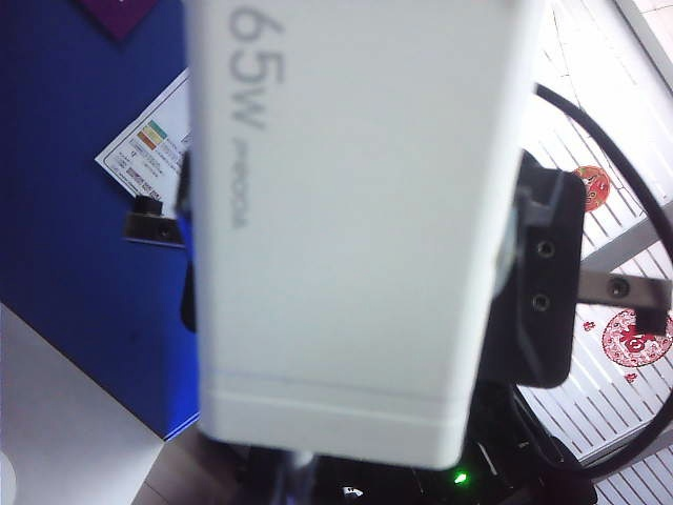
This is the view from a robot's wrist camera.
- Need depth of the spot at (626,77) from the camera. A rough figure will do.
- Estimated at 168 cm.
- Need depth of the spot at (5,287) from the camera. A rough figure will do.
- Estimated at 60 cm.
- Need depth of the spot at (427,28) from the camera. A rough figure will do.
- Estimated at 6 cm.
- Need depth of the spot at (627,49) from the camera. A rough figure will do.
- Estimated at 165 cm.
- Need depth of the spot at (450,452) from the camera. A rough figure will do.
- Estimated at 8 cm.
